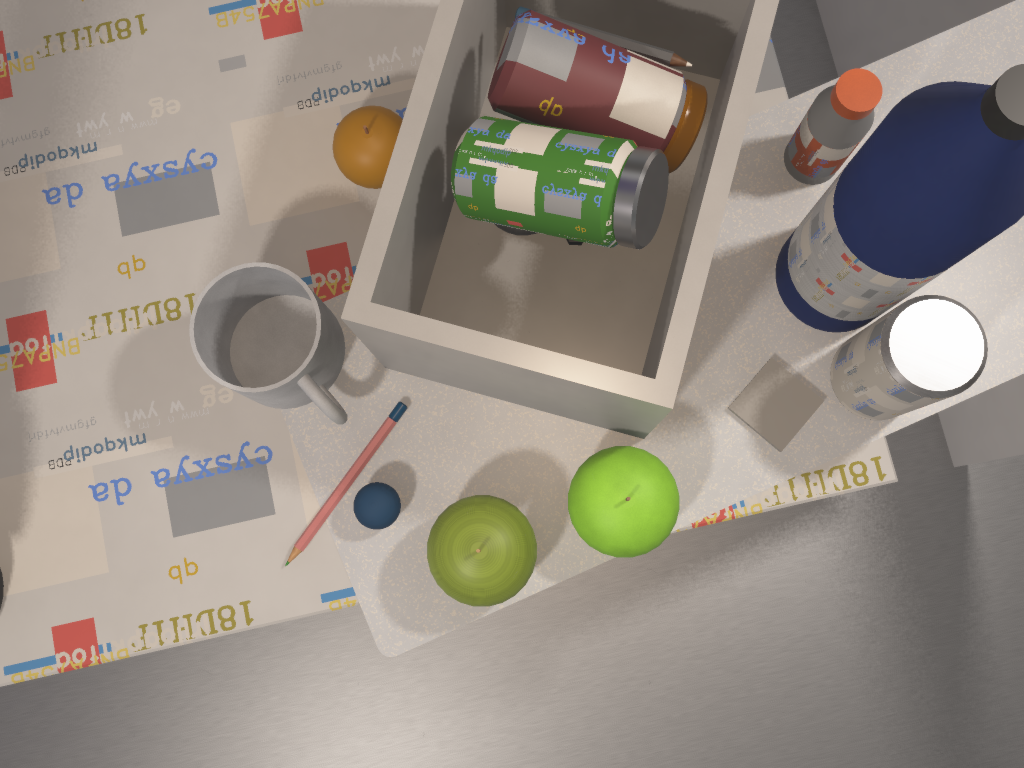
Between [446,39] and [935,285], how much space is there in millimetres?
407

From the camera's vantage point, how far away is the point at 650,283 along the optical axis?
2.510 feet

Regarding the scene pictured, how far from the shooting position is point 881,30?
52.56 inches

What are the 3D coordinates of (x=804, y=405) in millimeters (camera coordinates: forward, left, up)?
(745, -214, -16)

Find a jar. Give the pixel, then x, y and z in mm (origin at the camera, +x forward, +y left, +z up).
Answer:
(560, 182), at (593, -28, 117)

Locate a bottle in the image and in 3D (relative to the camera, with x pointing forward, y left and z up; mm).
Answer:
(833,127), at (686, -217, 173)

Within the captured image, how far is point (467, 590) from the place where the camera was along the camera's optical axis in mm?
677

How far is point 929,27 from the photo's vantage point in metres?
1.206

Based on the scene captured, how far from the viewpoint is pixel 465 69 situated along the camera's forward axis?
27.08 inches

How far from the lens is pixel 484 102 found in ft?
2.597

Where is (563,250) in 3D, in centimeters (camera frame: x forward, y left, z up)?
(77.1, -3.9, 10.1)

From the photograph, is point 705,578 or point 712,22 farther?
point 705,578

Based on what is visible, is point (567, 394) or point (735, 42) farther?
point (735, 42)

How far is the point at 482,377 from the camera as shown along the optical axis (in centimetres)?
67.1

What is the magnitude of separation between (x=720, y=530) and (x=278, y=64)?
0.898 metres

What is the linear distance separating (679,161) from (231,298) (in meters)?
0.328

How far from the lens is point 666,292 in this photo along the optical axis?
720 mm

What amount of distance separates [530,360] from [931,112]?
24.7 cm

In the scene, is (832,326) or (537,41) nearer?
(537,41)
